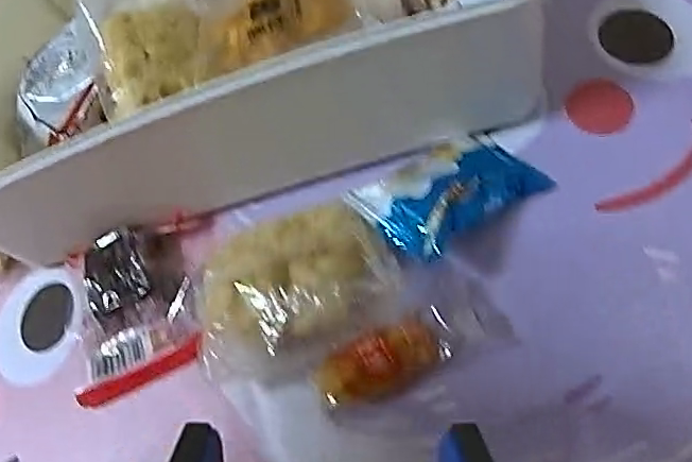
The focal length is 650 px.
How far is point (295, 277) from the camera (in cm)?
25.8
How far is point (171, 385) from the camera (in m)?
0.293
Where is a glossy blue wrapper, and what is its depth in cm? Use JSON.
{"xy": [455, 194], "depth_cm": 25.1}
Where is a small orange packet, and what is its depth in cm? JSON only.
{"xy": [379, 362], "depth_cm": 24.5}
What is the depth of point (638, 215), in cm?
25.4
